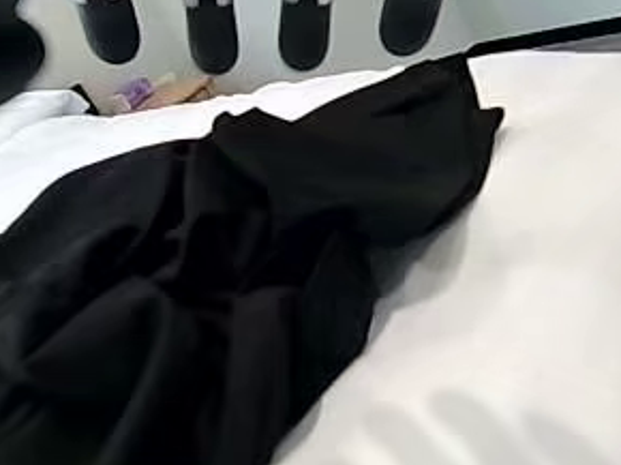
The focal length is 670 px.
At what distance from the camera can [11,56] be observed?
61 millimetres

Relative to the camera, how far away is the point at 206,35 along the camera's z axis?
184 mm

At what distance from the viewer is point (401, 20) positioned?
0.552 ft

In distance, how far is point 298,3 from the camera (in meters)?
0.173

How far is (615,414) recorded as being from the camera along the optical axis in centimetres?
17.8
